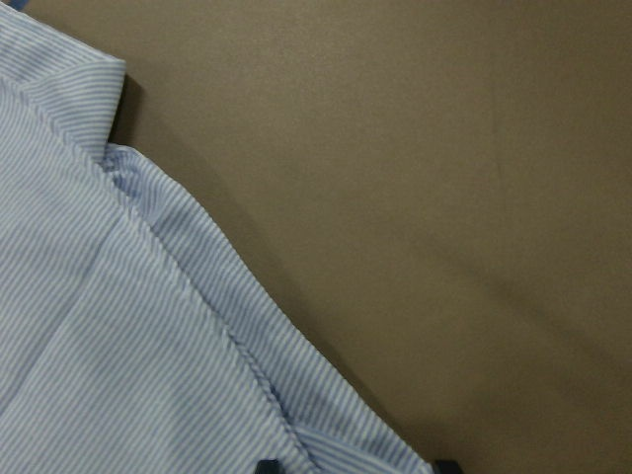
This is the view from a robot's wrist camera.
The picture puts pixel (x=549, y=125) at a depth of 16.0 cm.
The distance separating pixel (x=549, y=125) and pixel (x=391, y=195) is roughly 6.0 cm.
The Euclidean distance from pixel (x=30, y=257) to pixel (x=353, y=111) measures 13.7 cm.
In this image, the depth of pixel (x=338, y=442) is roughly 15.0 cm.
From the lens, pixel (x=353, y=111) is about 17.8 cm away.
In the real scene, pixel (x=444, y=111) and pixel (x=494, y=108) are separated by 1.7 cm, point to point.
